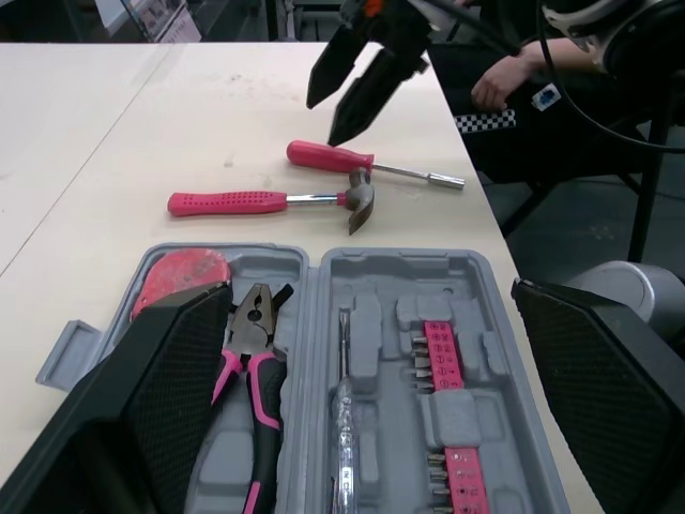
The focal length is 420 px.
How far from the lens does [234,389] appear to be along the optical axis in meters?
0.231

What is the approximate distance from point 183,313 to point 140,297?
0.217m

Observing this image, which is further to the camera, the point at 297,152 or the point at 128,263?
the point at 297,152

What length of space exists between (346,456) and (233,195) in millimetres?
233

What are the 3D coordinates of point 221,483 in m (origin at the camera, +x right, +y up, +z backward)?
(-0.057, -0.106, -0.197)

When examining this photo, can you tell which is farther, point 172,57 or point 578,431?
point 172,57

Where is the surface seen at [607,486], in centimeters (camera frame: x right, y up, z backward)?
(4.4, -3.8, -6.8)

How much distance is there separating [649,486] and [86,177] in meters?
0.458

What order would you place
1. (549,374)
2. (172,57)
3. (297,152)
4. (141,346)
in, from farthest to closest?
(172,57), (297,152), (549,374), (141,346)

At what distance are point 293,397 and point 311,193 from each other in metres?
0.199

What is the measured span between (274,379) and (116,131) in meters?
0.376

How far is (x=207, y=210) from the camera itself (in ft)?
1.140

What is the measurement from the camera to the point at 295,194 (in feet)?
1.213

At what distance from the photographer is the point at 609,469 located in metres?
0.068

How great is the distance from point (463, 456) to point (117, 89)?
0.581m

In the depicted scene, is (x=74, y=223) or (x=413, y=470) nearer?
(x=413, y=470)

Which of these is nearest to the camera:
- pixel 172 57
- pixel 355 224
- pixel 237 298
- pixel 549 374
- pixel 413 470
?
pixel 549 374

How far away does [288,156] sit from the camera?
15.71 inches

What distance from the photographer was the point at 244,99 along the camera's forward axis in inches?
20.05

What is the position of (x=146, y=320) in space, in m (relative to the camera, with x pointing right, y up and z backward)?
(-0.034, -0.011, -0.072)

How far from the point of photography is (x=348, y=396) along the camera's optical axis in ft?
0.718

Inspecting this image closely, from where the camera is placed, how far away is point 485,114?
89.9cm

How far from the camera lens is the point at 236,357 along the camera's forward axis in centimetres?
23.7
